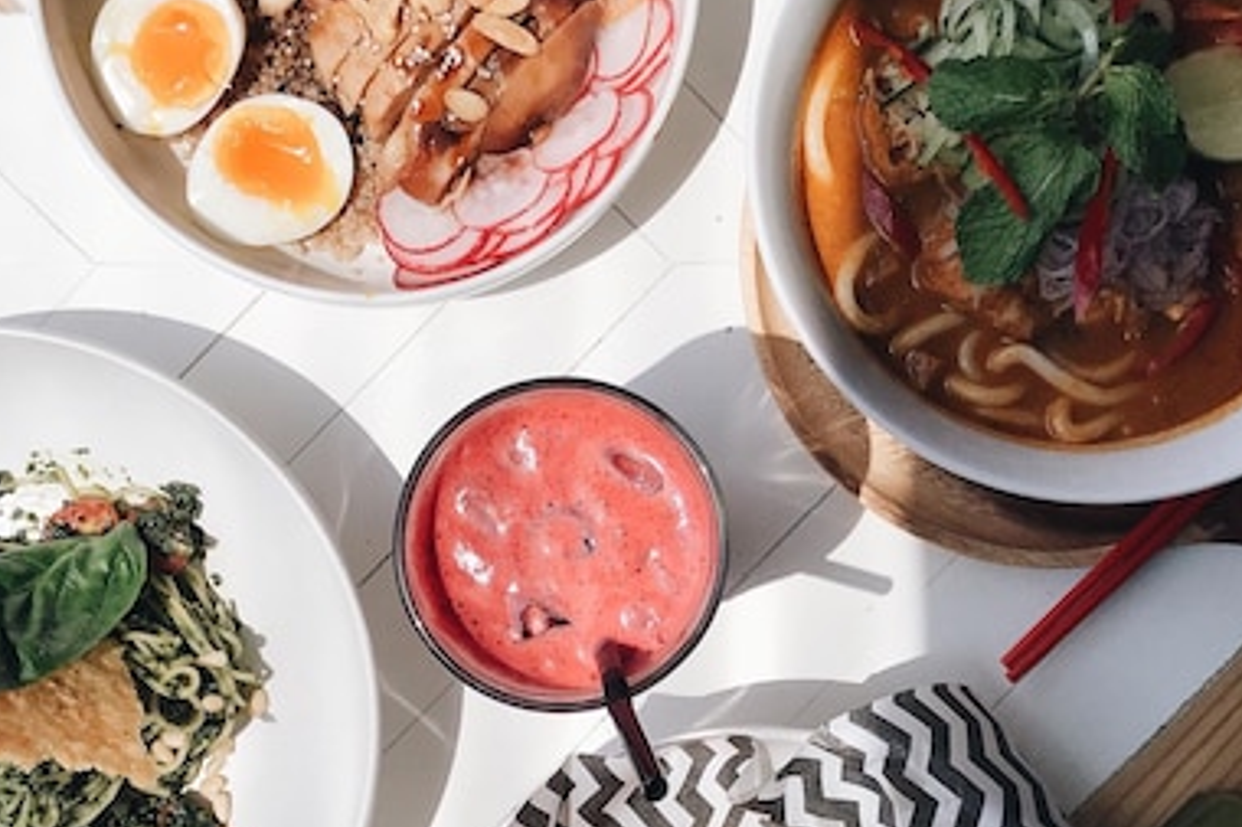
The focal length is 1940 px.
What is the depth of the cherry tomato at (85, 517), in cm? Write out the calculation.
Edges: (50, 518), (123, 518)
Real size: about 2.4 cm
Size in the image = 123 - 50 = 73 px
Distance = focal length * real size / size in the image = 1940 * 2.4 / 73 = 63.8 cm
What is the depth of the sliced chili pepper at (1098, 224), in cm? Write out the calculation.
Edges: (1107, 154), (1080, 318)
Real size: about 4.8 cm
Size in the image = sqrt((1107 - 1080)^2 + (318 - 154)^2) = 166 px
Distance = focal length * real size / size in the image = 1940 * 4.8 / 166 = 56.1 cm
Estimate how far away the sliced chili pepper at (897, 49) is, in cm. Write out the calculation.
Edges: (853, 22), (928, 78)
Real size: about 2.8 cm
Size in the image = sqrt((928 - 853)^2 + (78 - 22)^2) = 94 px
Distance = focal length * real size / size in the image = 1940 * 2.8 / 94 = 57.8 cm
